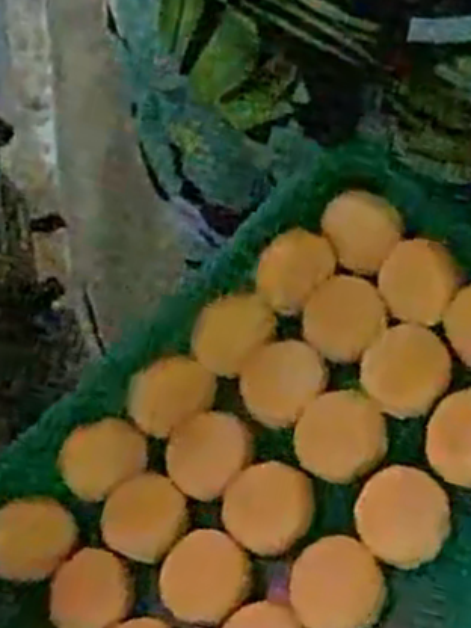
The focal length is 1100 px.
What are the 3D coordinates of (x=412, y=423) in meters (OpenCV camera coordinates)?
(0.075, 0.046, 0.458)

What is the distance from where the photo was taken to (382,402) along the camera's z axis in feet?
1.53

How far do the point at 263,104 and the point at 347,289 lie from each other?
4.69 inches

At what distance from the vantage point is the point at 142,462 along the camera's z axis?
49.8cm

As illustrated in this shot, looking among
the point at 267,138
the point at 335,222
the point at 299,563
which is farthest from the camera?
the point at 267,138

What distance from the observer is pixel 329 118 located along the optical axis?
0.56 m

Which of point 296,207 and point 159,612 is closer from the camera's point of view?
point 159,612

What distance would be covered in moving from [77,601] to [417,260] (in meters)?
0.21

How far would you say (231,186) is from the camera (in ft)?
1.94

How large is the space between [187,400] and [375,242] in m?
0.11

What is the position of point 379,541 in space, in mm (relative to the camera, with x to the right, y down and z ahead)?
(58, 92, 438)

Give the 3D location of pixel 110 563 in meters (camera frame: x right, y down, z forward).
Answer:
(-0.055, 0.110, 0.484)

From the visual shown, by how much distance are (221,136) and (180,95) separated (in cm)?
2.9

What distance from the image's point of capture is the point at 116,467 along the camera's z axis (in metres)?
0.50

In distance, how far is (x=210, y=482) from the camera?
485mm

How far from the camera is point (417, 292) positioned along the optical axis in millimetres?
472

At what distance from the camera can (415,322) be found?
47.5cm

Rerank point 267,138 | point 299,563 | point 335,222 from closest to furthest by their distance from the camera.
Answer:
point 299,563, point 335,222, point 267,138

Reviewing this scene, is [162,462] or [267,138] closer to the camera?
[162,462]

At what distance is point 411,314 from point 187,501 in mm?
128

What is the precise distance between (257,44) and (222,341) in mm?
153

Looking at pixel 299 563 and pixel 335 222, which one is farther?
pixel 335 222

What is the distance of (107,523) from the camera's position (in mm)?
491
